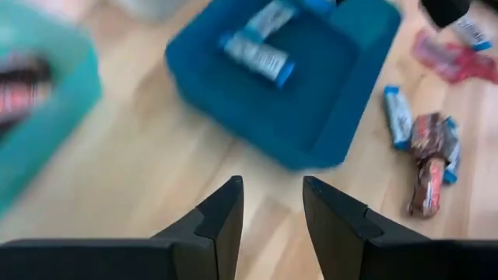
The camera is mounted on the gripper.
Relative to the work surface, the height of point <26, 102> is one inch.
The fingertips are six inches off the work surface.
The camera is ten inches above the work surface.
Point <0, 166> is two inches above the work surface.
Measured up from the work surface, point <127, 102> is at zero inches.
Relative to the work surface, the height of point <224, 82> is zero inches.
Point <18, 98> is one inch above the work surface.
